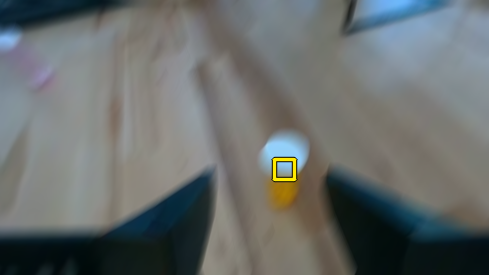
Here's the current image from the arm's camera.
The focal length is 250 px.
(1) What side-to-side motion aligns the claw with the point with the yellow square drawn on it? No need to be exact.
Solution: right 1cm
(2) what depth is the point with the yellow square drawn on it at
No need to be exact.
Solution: 14cm
